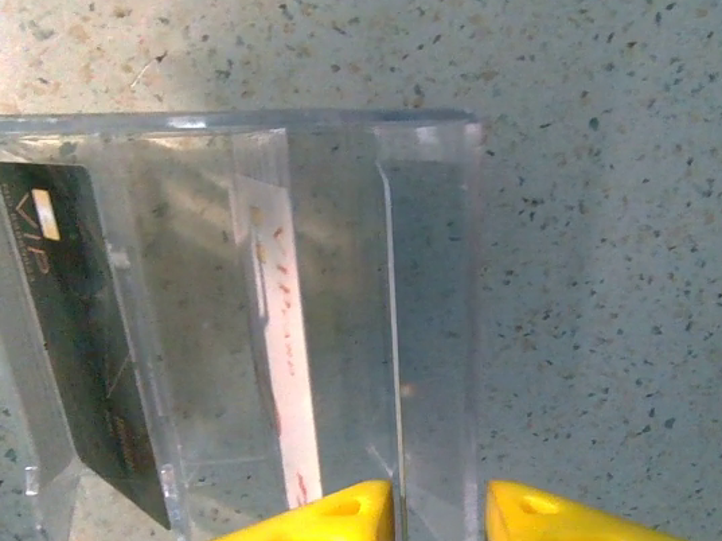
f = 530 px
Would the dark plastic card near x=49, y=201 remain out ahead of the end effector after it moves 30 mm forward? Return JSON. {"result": true}
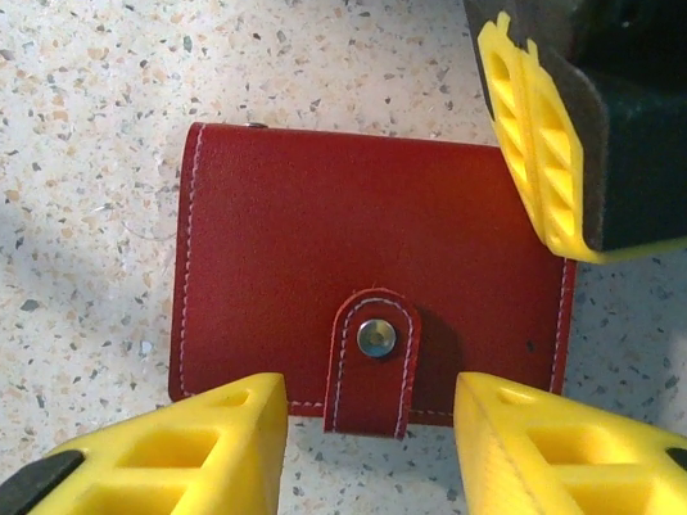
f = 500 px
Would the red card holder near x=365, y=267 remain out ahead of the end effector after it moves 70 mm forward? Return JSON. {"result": false}
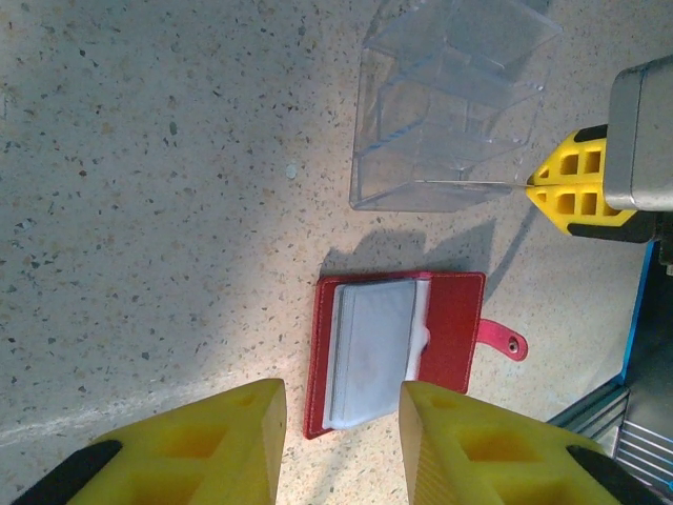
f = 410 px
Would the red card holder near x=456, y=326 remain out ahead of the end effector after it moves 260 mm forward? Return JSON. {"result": false}
